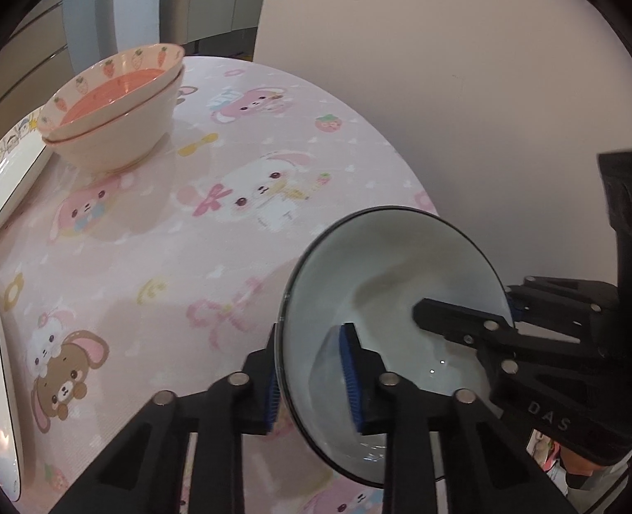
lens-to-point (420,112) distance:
315 millimetres
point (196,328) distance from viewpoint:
122 millimetres
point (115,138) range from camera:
108 millimetres
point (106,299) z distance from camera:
112 millimetres
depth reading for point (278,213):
165 millimetres
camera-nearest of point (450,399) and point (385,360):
point (450,399)
